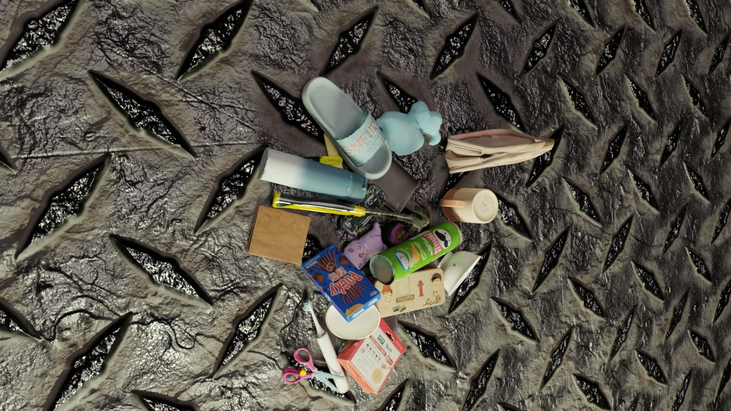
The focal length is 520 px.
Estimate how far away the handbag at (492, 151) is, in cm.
118.3
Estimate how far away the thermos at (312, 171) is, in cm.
104.5
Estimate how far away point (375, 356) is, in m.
1.12
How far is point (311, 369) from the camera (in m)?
1.08
